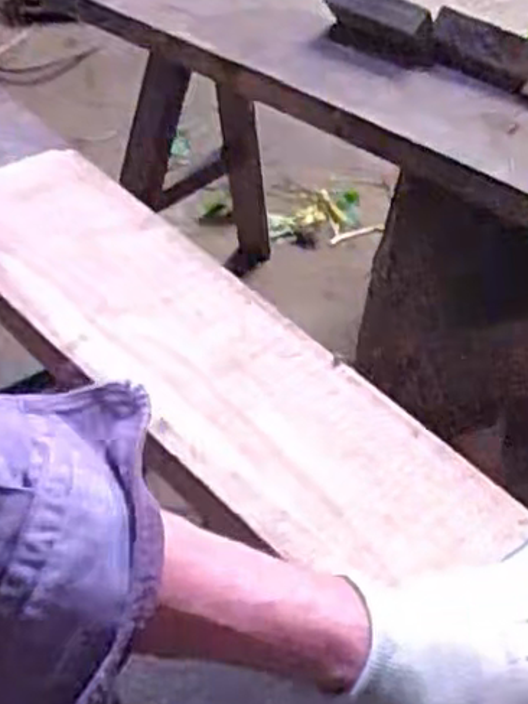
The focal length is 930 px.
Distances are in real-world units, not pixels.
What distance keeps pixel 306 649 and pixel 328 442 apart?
0.178 meters

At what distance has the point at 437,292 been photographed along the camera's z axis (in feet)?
3.136

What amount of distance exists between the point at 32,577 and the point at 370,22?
0.800m

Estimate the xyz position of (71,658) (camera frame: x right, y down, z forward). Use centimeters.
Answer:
(-6.9, 11.1, 35.5)

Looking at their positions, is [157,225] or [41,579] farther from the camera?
[157,225]

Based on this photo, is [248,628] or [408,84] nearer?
[248,628]

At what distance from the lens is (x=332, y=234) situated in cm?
153.5

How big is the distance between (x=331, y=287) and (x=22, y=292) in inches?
34.86

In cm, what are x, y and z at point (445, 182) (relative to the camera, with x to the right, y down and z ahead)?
(17.5, -16.4, 88.0)

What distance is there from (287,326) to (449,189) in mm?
338

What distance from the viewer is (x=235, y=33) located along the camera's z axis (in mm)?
1060

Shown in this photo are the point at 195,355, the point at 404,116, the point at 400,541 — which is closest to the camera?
the point at 400,541

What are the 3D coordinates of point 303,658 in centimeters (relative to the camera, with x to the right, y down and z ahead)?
(1.7, 12.6, 38.9)

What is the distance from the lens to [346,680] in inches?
15.42

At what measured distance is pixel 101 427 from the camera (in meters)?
0.410

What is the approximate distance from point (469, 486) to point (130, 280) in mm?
276

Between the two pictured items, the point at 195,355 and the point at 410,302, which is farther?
the point at 410,302

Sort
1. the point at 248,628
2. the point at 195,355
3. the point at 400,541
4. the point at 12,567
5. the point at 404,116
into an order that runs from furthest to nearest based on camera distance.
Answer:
the point at 404,116 > the point at 195,355 > the point at 400,541 > the point at 248,628 > the point at 12,567

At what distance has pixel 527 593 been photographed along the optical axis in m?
0.445

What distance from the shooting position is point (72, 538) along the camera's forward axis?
35.2 cm

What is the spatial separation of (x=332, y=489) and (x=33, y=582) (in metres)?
0.223

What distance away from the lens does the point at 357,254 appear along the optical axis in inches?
58.75

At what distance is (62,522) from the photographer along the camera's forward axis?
0.352 m
